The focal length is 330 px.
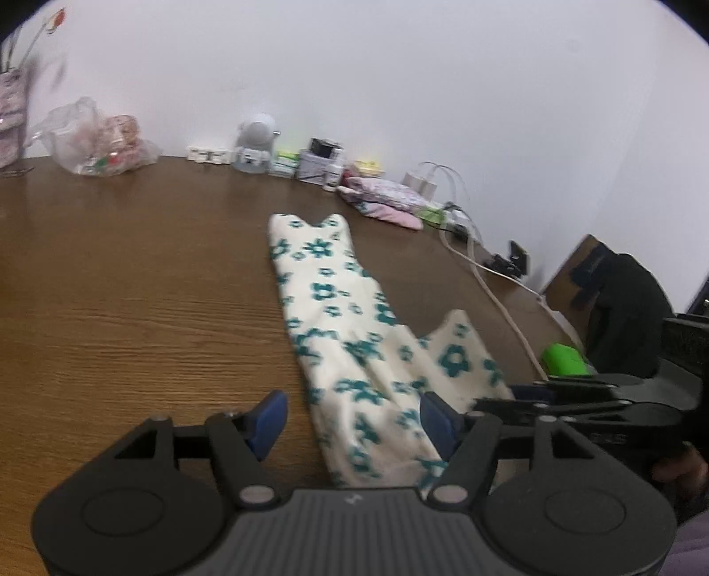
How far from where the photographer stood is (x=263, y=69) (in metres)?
0.565

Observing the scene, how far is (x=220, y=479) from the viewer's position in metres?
0.069

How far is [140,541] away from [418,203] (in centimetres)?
69.1

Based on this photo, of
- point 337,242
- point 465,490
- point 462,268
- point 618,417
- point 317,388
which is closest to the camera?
point 465,490

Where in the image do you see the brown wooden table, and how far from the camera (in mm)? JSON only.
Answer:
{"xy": [133, 289], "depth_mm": 277}

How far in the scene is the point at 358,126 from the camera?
0.723m

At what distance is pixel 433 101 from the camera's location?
719mm

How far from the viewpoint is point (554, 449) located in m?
0.080

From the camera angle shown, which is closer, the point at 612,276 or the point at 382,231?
the point at 382,231

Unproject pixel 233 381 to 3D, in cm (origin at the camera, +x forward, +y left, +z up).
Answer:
(24.7, 10.0, -5.0)

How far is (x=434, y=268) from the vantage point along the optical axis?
1.823ft

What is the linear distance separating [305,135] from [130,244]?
53.8cm

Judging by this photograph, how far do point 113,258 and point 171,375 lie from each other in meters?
0.189

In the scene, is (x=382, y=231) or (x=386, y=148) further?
(x=386, y=148)

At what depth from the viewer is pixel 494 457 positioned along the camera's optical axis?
8.1 cm

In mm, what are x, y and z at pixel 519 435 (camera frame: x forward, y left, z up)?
(90, -50, -36)

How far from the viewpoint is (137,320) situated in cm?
25.2

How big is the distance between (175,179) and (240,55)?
1.103ft
